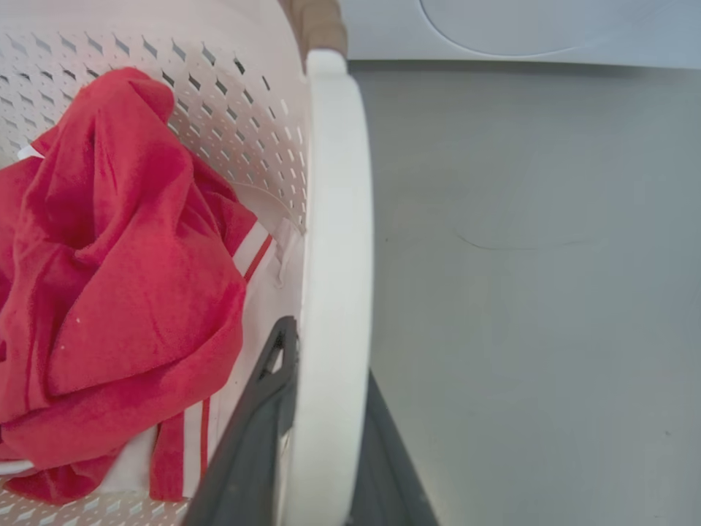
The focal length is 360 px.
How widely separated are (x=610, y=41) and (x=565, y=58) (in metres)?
0.020

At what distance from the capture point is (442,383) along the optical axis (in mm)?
209

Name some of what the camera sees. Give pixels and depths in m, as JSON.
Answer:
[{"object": "white washer", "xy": [530, 29], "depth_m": 0.180}]

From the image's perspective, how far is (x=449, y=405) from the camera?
207mm

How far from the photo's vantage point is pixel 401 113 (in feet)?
0.752

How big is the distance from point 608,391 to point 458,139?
0.161 m

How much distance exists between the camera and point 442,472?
202 mm

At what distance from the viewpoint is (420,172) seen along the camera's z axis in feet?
0.737

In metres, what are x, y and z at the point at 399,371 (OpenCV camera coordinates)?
(0.028, 0.062, 0.211)

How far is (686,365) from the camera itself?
0.666 ft

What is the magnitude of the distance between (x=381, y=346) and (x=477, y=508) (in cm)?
9.8

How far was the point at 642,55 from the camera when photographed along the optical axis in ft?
0.640

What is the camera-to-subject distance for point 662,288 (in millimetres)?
209

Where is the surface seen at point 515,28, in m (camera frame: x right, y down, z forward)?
(0.079, -0.114, 0.180)

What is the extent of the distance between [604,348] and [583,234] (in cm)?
6.3
